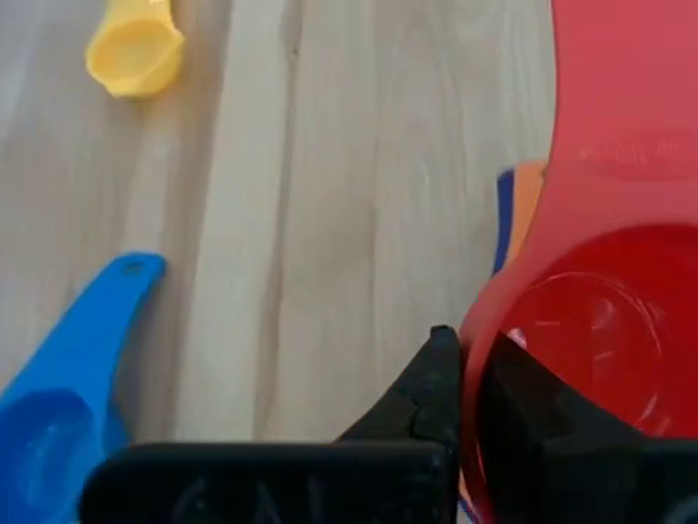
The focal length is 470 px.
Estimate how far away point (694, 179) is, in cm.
8.8
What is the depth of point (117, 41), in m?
0.27
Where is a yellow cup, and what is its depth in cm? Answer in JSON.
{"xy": [135, 45], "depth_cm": 27.1}
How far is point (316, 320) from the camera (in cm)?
22.1
